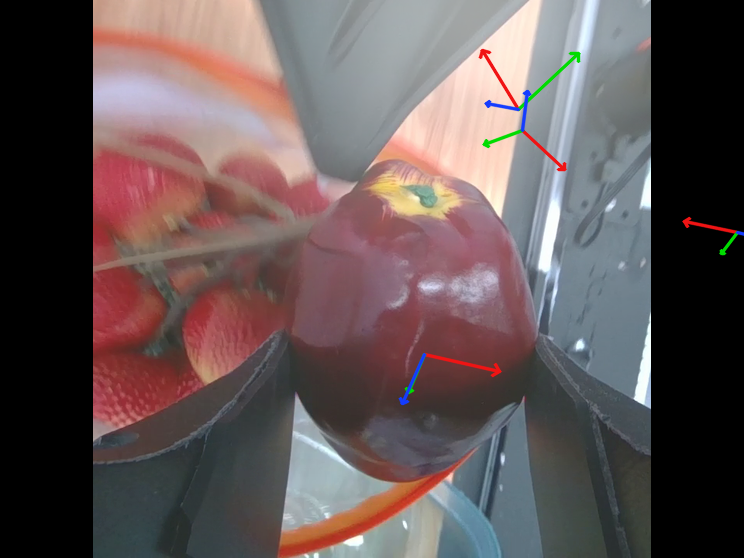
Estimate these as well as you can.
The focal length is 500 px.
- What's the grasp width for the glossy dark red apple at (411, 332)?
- Roughly 6.9 cm
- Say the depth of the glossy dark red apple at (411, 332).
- Roughly 11.1 cm
